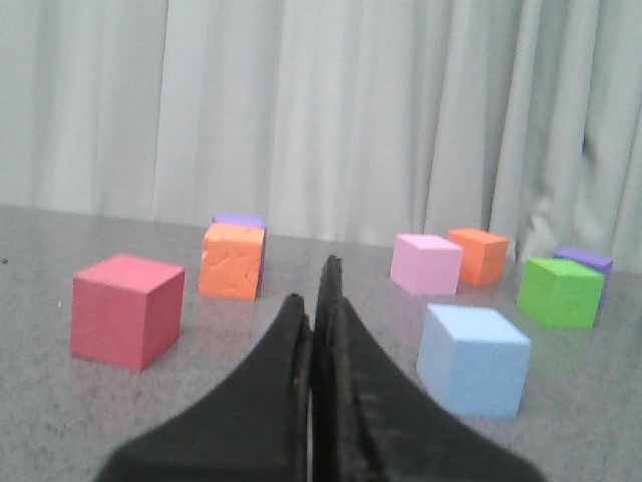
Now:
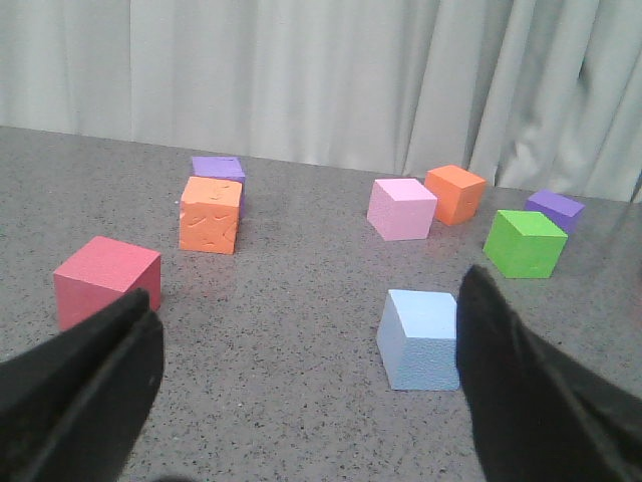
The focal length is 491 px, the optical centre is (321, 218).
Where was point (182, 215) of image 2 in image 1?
[204, 254]
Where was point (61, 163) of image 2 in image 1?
[81, 233]
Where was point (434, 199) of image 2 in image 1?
[460, 250]
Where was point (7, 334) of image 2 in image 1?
[13, 355]
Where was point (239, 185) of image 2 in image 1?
[261, 230]
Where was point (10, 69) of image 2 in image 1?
[42, 153]
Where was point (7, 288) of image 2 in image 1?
[17, 319]
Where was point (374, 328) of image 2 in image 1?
[413, 362]
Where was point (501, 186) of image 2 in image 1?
[522, 260]
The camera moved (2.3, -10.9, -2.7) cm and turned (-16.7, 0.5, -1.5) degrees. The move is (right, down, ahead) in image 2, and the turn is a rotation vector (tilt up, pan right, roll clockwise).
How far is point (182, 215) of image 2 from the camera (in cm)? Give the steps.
Same point in image 1: (204, 254)
Lens distortion: small
With the camera's turn undone = (204, 254) rotated by (16.7, -0.5, 1.5) degrees = (198, 106)
Disparity in y = 106 - 215 = -109 px
Pixels from centre = 106 - 218 = -112 px
Depth = (focal length * move down - pixels from centre * move ahead) / disparity = (491 * (-10.9) - (-112) * (-2.7)) / (-109) = (-5351.9 - 302.4) / (-109) = -5654.3 / (-109) = 51.9 cm
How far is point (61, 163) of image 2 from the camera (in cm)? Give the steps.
Same point in image 1: (81, 233)
Lens distortion: small
With the camera's turn undone = (81, 233) rotated by (16.7, -0.5, 1.5) degrees = (68, 80)
Disparity in y = 80 - 163 = -83 px
Pixels from centre = 80 - 218 = -138 px
Depth = (focal length * move down - pixels from centre * move ahead) / disparity = (491 * (-10.9) - (-138) * (-2.7)) / (-83) = (-5351.9 - 372.6) / (-83) = -5724.5 / (-83) = 69.0 cm
